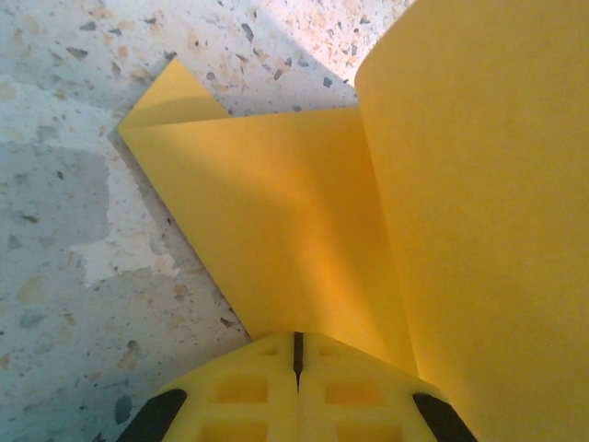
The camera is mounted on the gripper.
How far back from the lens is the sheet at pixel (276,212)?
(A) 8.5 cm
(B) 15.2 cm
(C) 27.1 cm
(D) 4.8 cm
A
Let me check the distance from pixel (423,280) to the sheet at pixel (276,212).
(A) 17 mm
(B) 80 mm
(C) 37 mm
C
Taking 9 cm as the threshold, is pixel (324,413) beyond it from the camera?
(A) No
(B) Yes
A
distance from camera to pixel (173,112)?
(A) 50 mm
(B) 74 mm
B
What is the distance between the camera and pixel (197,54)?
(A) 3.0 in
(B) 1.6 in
A
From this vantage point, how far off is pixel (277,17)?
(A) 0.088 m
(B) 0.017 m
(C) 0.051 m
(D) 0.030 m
A
